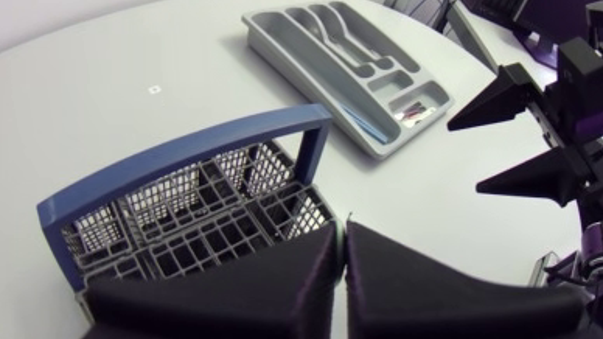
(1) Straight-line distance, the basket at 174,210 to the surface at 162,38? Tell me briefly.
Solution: 43.7 centimeters
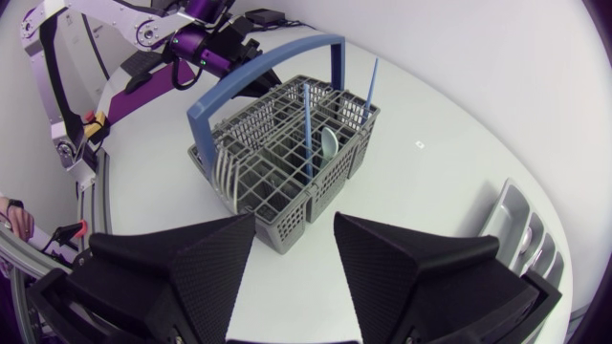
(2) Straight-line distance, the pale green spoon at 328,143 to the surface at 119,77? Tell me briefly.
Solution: 112.9 centimeters
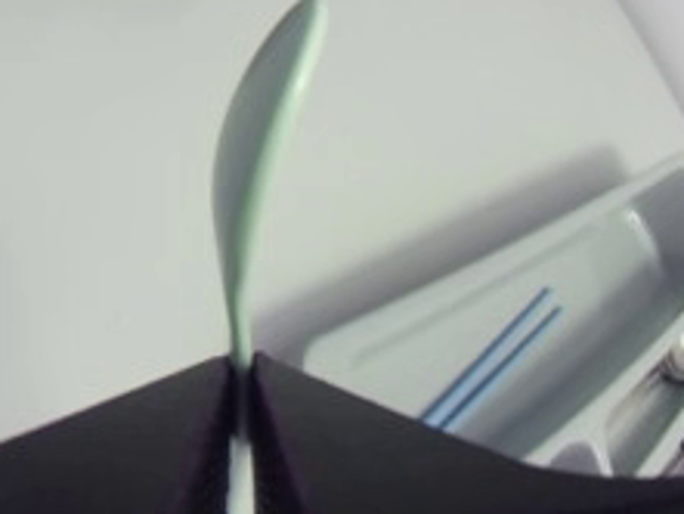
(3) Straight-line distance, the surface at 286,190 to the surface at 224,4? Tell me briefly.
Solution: 10.1 centimeters
